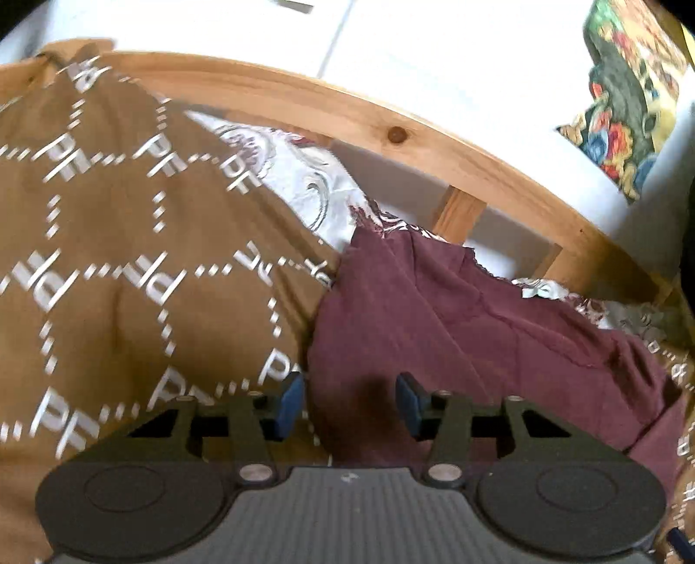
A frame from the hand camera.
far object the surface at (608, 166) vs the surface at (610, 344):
surface at (608, 166)
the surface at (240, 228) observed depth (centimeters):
20.7
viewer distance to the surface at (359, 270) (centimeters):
23.2
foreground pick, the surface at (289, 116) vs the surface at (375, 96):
surface at (289, 116)
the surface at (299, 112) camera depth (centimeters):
28.4
